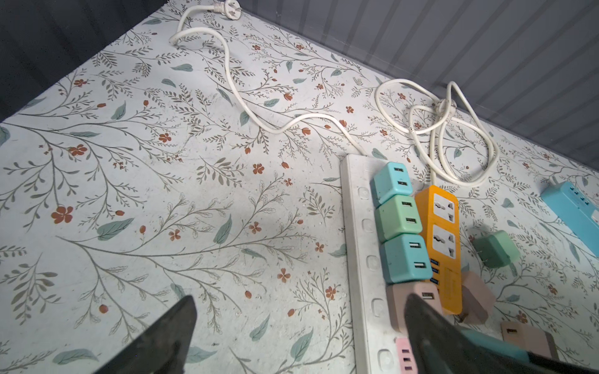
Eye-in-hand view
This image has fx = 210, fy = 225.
Please say whether the teal plug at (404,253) is too wide for gripper fingers that open to 2 cm.

yes

Tell me if the white power strip at (377,359) is up or down from the orange power strip at (435,201) in this photo.

down

Please state whether the white power strip at (377,359) is down or up from the teal plug in the image frame.

down

In terms of distance from the camera, is the white power strip at (377,359) closer or farther than the orange power strip at (435,201)?

closer

